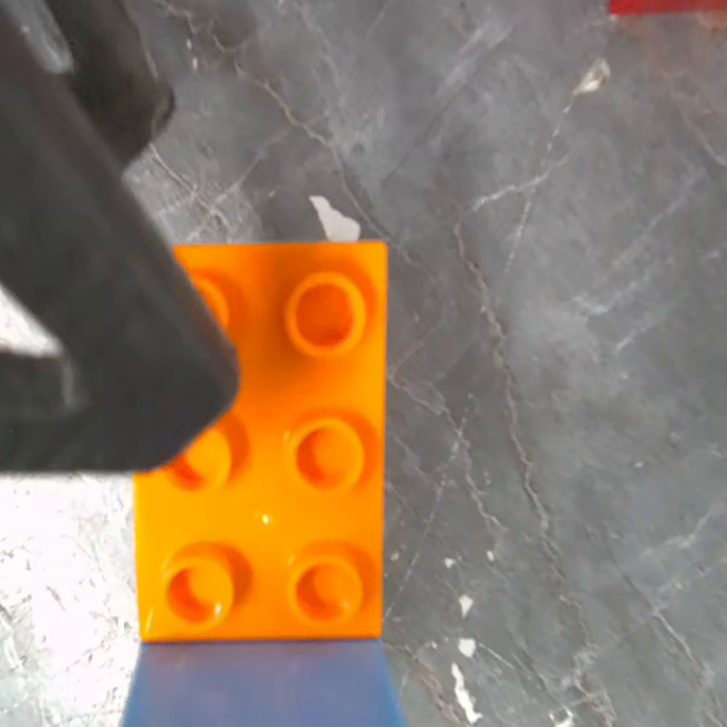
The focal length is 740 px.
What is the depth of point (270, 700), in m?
0.09
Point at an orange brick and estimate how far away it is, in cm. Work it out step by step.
Location: (261, 513)
Edge pixels: (256, 638), (263, 244)
Size in the image = √((263 − 256)² + (638 − 244)²) = 394 px
Physical size ≈ 4.6 cm
Distance from the camera = focal length × physical size ÷ size in the image = 740 × 4.6 ÷ 394 = 8.6 cm
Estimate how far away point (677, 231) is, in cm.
14.6
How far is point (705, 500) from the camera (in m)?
0.15
